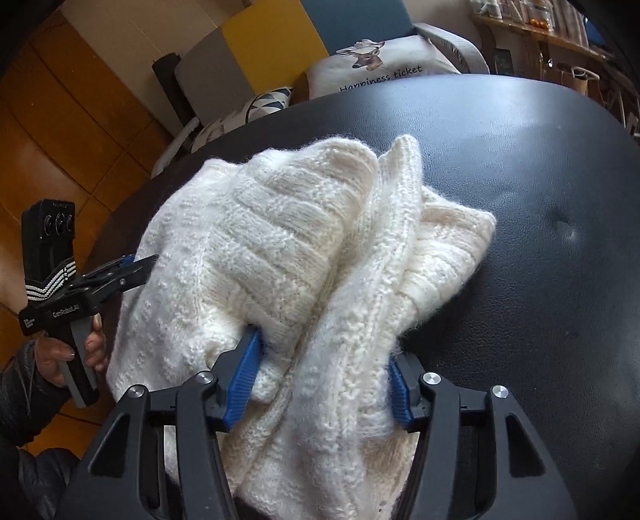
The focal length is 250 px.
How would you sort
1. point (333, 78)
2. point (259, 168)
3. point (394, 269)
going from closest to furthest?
point (394, 269)
point (259, 168)
point (333, 78)

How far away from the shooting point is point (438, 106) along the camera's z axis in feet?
0.748

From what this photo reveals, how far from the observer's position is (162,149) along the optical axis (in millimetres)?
1371

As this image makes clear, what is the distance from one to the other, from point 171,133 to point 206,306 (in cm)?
192.6

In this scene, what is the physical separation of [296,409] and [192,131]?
4.436ft

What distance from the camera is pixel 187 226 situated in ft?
0.509

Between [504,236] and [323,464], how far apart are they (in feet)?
0.556

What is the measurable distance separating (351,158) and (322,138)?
0.199 m

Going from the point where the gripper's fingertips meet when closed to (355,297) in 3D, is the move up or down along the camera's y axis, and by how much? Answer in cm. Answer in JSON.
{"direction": "up", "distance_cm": 2.5}

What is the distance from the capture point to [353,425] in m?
0.072

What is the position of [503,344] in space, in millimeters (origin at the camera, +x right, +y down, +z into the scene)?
(106, 43, 104)

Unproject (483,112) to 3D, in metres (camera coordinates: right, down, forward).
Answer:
(0.196, -0.181, 0.193)

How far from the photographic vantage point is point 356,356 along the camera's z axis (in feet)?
0.268

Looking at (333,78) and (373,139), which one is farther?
(333,78)

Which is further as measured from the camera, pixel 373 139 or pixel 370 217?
pixel 373 139

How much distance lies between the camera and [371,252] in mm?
102

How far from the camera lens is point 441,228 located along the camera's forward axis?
0.368 feet

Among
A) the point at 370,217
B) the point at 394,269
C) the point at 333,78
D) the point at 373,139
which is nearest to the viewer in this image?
the point at 394,269

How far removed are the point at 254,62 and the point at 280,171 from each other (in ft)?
3.572

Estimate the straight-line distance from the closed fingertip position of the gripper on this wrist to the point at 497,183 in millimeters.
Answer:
181

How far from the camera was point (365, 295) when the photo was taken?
9.1cm

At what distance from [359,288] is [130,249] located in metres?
0.558

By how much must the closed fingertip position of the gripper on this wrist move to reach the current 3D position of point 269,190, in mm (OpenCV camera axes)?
(-27, -80, 3)

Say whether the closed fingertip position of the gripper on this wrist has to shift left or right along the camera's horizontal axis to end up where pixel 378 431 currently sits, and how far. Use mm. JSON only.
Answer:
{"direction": "right", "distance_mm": 22}

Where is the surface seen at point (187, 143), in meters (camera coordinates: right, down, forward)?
(-0.640, -0.626, 1.004)

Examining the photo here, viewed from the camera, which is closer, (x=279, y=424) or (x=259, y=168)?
(x=279, y=424)

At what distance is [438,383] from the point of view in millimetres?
69
